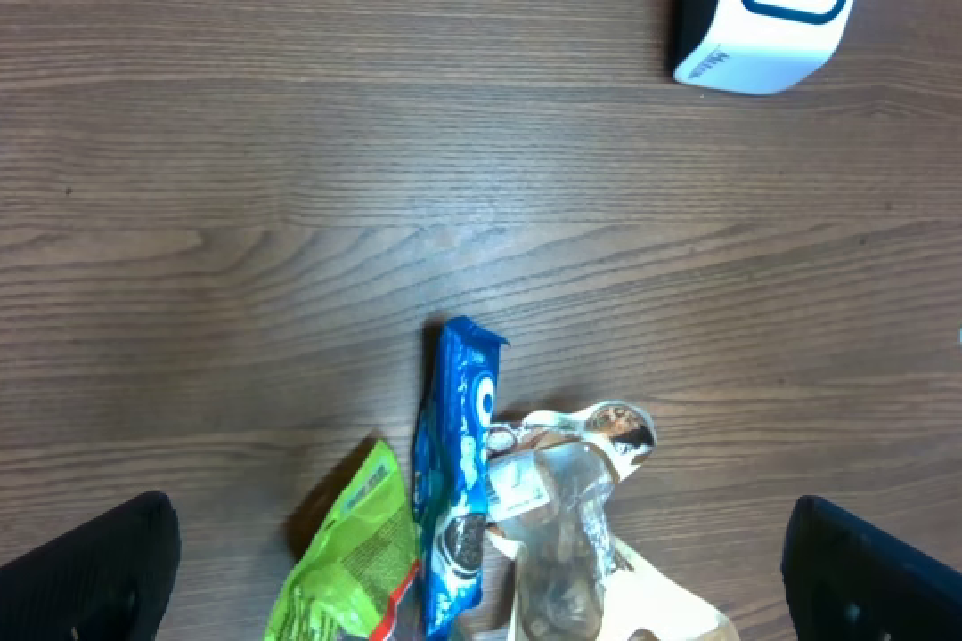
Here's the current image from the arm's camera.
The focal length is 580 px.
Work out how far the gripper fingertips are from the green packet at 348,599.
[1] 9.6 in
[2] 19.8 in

1

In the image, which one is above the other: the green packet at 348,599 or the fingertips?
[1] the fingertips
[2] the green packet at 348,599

1

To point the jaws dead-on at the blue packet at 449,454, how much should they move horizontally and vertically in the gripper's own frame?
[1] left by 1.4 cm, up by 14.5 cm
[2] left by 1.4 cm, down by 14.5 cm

2

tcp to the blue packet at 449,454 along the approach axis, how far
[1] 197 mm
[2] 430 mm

1

